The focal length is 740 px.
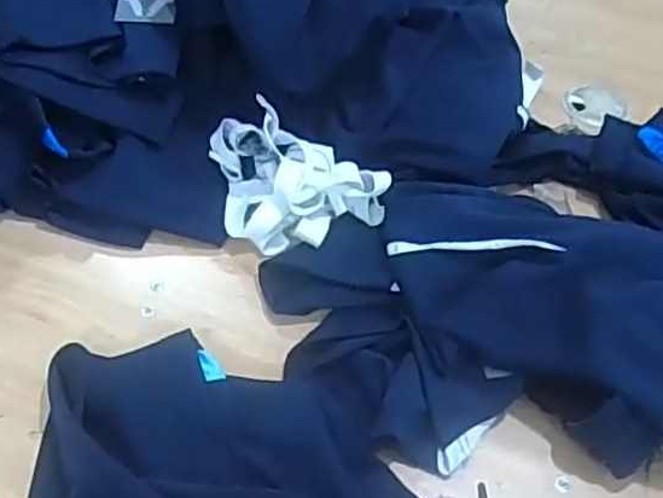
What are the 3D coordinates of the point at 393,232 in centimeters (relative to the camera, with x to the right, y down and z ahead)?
(5.0, -1.3, 60.5)

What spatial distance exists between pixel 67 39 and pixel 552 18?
0.543 meters

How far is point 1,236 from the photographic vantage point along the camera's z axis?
60.9cm

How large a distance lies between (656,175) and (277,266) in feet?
1.098

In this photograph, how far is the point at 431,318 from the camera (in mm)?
549

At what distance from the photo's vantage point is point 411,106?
25.83 inches

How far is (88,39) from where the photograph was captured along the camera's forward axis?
2.038 feet

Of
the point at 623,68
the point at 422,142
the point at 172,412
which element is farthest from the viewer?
the point at 623,68

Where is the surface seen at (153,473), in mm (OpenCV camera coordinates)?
(-112, 141, 465)

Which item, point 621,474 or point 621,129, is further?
point 621,129

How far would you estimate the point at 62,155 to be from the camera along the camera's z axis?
605 millimetres

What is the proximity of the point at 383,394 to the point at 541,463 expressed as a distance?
4.62 inches

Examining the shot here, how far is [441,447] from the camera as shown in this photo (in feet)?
1.671

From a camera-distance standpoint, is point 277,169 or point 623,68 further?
point 623,68

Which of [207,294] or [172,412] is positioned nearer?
[172,412]

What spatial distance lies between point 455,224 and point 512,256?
5.3 centimetres

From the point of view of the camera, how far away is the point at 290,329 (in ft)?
1.872

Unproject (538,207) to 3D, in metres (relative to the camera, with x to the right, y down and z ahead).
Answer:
(0.166, -0.034, 0.607)

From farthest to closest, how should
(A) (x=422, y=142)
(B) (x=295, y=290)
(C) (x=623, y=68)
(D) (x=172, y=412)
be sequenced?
(C) (x=623, y=68) > (A) (x=422, y=142) > (B) (x=295, y=290) > (D) (x=172, y=412)

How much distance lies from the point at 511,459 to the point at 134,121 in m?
0.399

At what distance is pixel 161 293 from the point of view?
0.592 metres

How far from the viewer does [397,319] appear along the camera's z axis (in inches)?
22.26

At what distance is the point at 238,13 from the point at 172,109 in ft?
0.341
